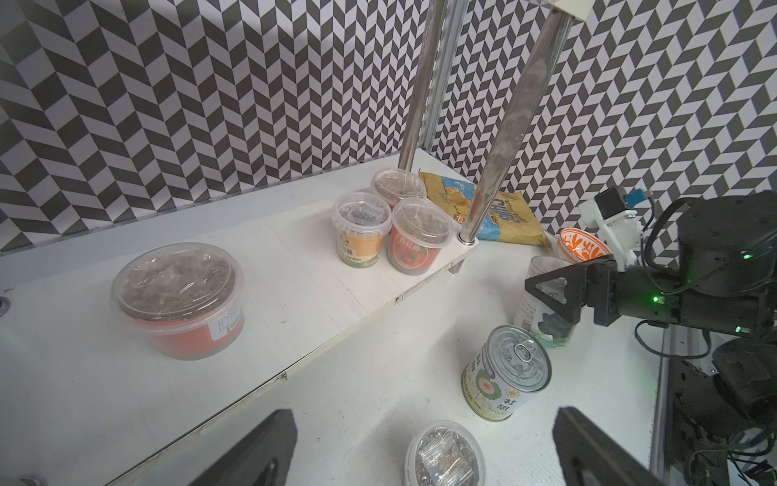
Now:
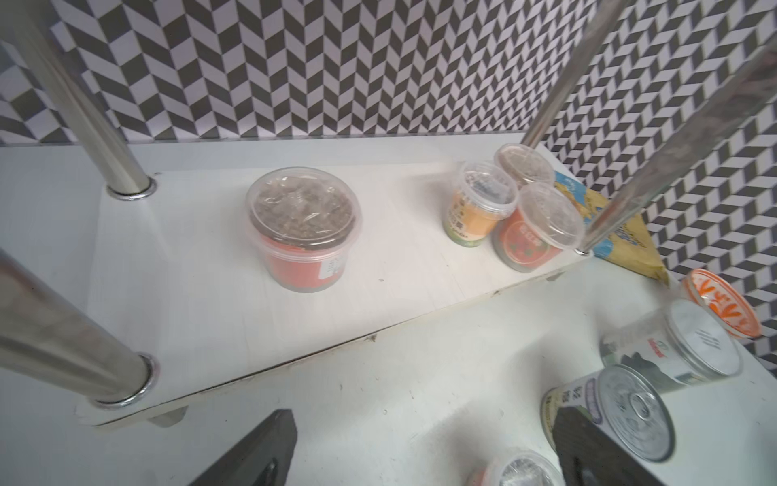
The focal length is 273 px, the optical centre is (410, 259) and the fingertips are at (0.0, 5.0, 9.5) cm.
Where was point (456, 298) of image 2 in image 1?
[359, 316]
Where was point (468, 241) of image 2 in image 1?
[363, 263]
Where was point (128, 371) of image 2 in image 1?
out of view
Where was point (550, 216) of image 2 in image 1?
[421, 224]
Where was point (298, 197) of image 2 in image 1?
[170, 274]
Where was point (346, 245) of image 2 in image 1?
[230, 302]
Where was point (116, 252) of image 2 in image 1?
out of view
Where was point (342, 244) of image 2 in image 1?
[226, 301]
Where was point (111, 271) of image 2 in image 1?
out of view
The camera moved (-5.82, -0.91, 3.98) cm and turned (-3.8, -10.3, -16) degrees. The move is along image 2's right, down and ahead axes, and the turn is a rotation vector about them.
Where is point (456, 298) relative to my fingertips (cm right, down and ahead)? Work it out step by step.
Same point in image 1: (359, 316)
Lens distortion: small
With the camera's turn undone = (359, 316) rotated by (3.8, 10.3, 16) degrees = (398, 288)
Disparity in x = 398 - 456 = -58 px
Pixels from centre = 398 - 410 = -12 px
Depth = (focal length * move right - pixels from centre * move ahead) / disparity = (273 * (-5.82) - (-12) * 3.98) / (-58) = (-1588.86 - (-47.76)) / (-58) = -1541.1 / (-58) = 26.6 cm
Right of the camera ≈ 4.4 cm
Down from the camera ≈ 3.5 cm
From the fingertips = (right, down, depth) - fingertips = (4.4, 3.5, 26.6) - (0.0, 5.0, 9.5) = (4.4, -1.5, 17.1) cm
Between the fingers? no
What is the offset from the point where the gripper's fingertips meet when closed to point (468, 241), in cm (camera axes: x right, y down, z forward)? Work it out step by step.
Same point in image 1: (363, 263)
Lens distortion: small
With the camera's turn undone = (363, 263) rotated by (3.8, 10.3, 16) degrees = (415, 239)
Disparity in x = 415 - 468 = -53 px
Pixels from centre = 415 - 410 = 5 px
Depth = (focal length * move right - pixels from centre * move ahead) / disparity = (273 * (-5.82) - 5 * 3.98) / (-53) = (-1588.86 - 19.9) / (-53) = -1608.76 / (-53) = 30.4 cm
Right of the camera ≈ 6.5 cm
Down from the camera ≈ -1.8 cm
From the fingertips = (right, down, depth) - fingertips = (6.5, -1.8, 30.4) - (0.0, 5.0, 9.5) = (6.5, -6.8, 20.9) cm
Between the fingers? no
